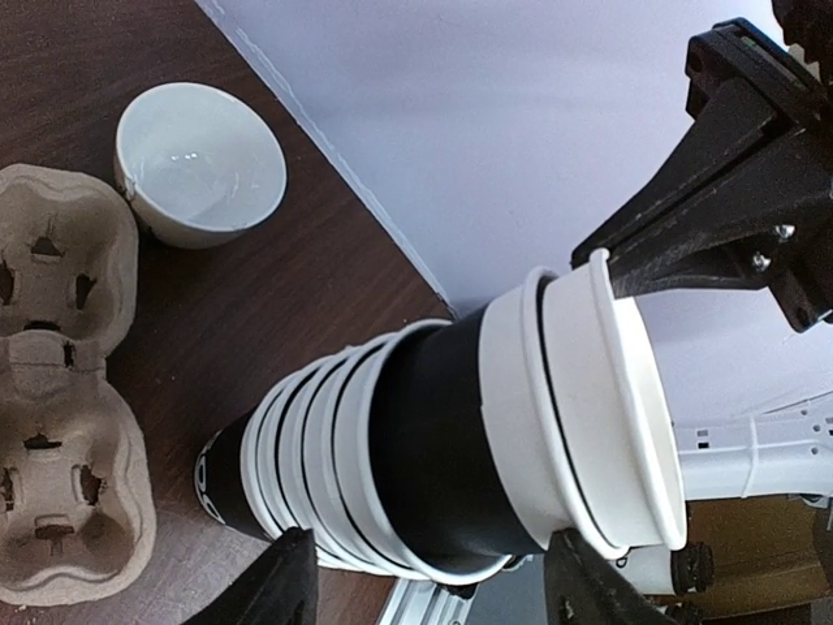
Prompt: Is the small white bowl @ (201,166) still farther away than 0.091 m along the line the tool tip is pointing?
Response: yes

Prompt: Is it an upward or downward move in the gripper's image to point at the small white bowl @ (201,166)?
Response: up

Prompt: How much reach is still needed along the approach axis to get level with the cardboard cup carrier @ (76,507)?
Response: around 0.046 m

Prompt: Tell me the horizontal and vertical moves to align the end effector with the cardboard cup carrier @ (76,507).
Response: 0.185 m left, 0.067 m down

